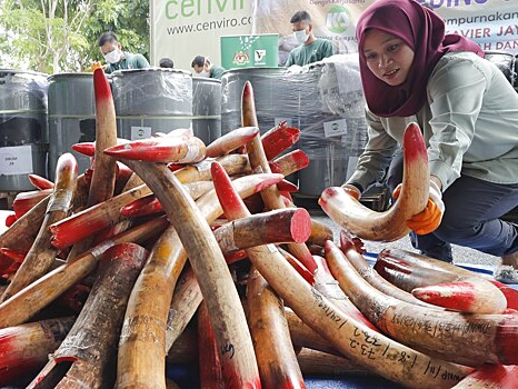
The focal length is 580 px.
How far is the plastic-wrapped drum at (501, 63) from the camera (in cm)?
464.1
